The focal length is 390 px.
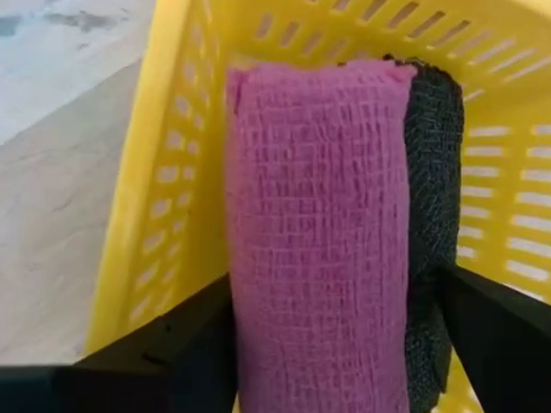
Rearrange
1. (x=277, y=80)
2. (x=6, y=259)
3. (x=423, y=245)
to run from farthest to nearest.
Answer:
(x=6, y=259)
(x=423, y=245)
(x=277, y=80)

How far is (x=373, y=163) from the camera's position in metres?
0.069

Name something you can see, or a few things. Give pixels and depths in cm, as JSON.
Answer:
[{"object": "pink cylinder", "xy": [314, 207], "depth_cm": 6.9}, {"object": "dark roll", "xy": [429, 292], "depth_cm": 9.5}]

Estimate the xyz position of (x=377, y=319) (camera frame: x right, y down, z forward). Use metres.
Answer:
(0.020, 0.022, 0.073)

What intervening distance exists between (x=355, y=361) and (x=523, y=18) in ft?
0.267

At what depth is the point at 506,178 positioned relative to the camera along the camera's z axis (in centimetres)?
11.5

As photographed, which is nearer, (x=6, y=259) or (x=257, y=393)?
(x=257, y=393)

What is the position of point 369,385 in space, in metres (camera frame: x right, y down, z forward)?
(0.018, 0.035, 0.074)

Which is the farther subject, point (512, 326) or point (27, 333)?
point (27, 333)

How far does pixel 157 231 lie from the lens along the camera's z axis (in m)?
0.087

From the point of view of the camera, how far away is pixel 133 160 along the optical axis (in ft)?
0.234

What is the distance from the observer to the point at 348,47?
0.375 ft

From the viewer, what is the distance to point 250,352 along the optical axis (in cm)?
7.7

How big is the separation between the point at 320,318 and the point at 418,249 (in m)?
0.035

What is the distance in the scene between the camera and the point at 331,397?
0.242ft

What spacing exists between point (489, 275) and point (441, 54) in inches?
2.69

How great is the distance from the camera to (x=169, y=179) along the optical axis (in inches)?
3.39

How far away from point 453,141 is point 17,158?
115 millimetres
